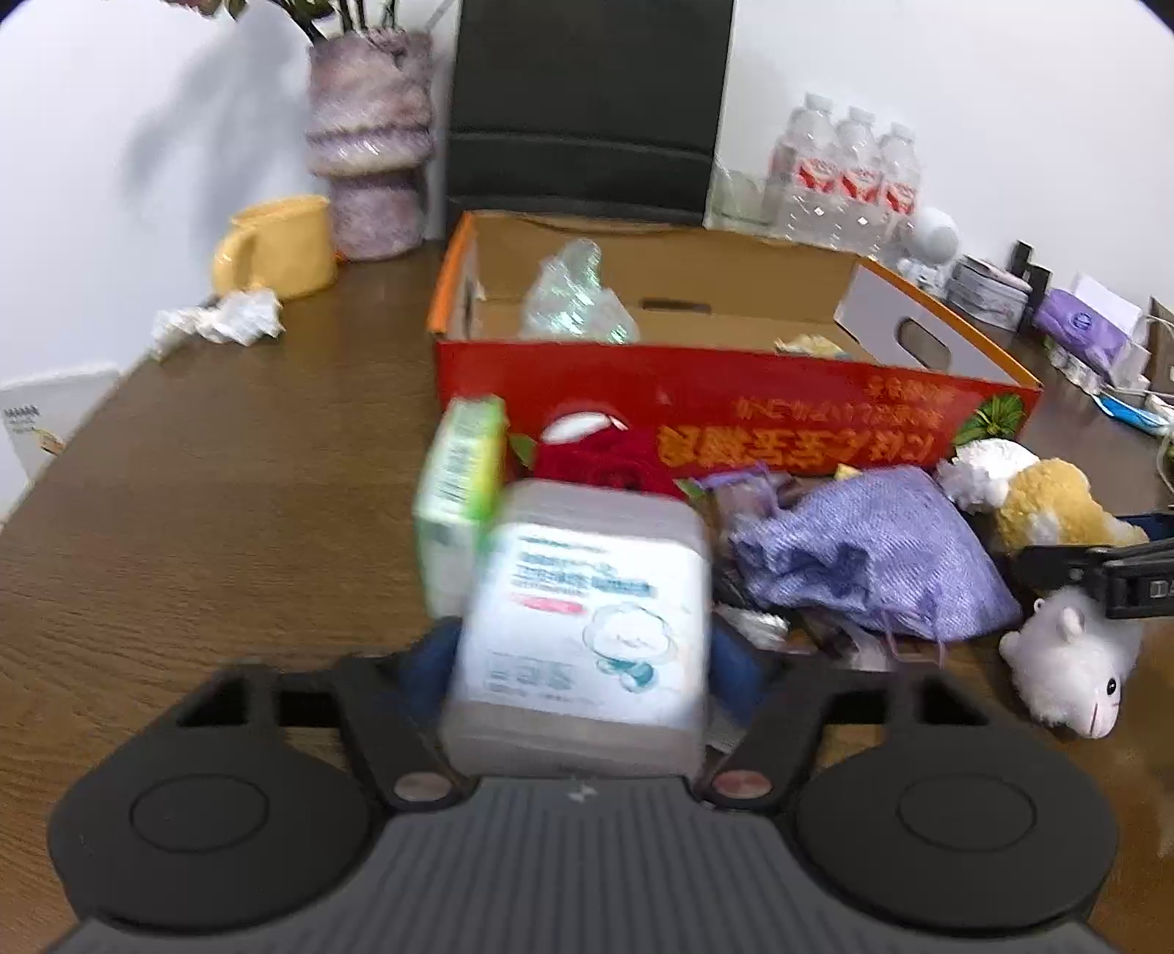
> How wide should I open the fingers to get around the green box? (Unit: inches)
0.9
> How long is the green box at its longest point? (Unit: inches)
3.0
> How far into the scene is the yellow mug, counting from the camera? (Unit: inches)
14.4
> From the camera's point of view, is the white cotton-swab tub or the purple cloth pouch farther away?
purple cloth pouch
